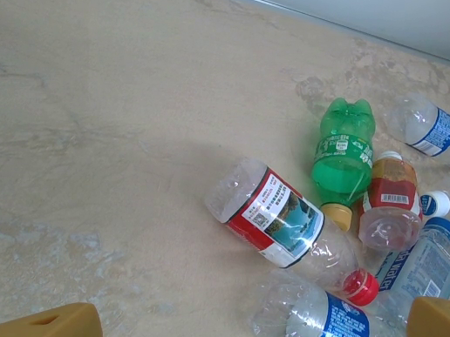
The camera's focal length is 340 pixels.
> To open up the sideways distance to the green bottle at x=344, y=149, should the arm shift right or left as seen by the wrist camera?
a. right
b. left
b.
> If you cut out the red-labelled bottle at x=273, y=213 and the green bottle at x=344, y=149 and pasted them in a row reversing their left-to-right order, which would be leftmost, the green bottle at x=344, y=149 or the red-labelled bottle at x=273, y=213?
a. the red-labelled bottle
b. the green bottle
b.
